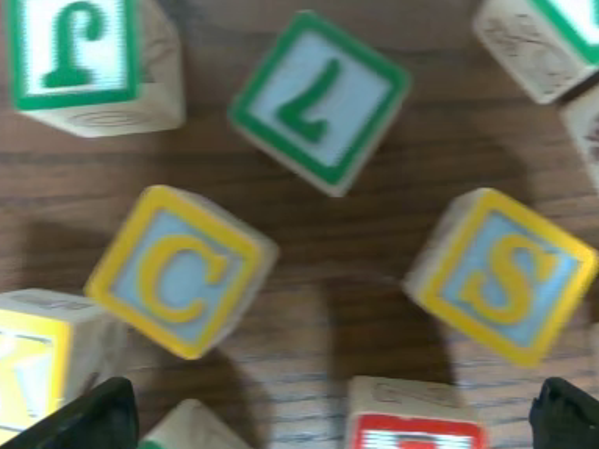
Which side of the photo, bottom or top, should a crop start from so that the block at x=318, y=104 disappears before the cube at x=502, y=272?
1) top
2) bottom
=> 1) top
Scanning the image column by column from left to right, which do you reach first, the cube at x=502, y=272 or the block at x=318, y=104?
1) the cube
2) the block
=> 2) the block
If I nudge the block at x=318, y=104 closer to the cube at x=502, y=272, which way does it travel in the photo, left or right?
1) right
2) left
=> 1) right
